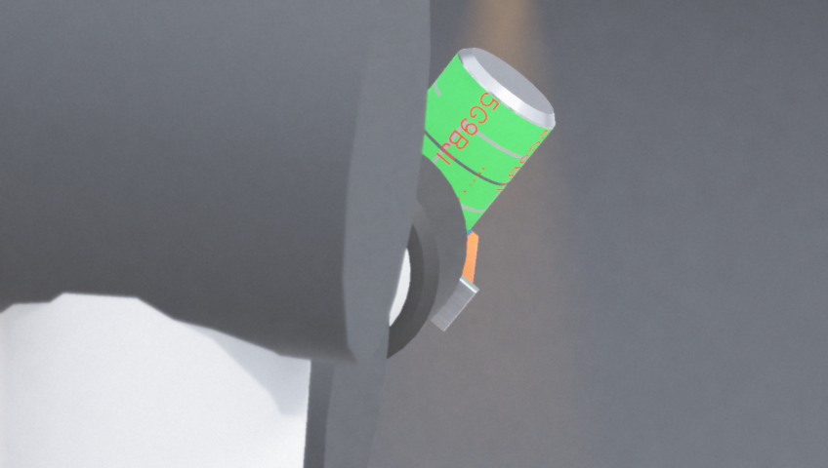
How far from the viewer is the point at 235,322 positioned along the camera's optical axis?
1.116 feet

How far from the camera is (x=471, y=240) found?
2.436 feet

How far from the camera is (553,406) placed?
2218 mm

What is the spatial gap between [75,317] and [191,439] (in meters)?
0.035

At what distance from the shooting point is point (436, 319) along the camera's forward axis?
0.675 meters

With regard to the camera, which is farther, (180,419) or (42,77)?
(180,419)

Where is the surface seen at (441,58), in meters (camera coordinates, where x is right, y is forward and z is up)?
(0.049, 3.001, 0.311)

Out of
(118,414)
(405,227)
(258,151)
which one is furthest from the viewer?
(405,227)

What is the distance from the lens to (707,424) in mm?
2196

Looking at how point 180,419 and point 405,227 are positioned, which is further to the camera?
point 405,227

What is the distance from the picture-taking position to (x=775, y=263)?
2.502 metres

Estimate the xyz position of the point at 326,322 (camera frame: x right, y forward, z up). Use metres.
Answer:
(-0.017, 0.334, -0.017)

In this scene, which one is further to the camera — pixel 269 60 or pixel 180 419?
pixel 180 419

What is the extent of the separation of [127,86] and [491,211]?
228.3 cm

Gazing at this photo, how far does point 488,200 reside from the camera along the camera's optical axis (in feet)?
2.438

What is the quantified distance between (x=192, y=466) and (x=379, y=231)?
2.47 inches

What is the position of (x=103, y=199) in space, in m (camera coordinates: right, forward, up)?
(-0.060, 0.327, 0.007)

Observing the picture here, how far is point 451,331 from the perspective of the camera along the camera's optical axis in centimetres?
234.6

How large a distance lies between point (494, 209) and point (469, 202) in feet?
6.139

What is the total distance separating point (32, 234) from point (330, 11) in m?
0.073

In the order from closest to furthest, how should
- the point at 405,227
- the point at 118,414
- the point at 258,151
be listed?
the point at 258,151
the point at 118,414
the point at 405,227

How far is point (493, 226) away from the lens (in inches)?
100.93

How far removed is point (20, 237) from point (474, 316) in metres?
2.052
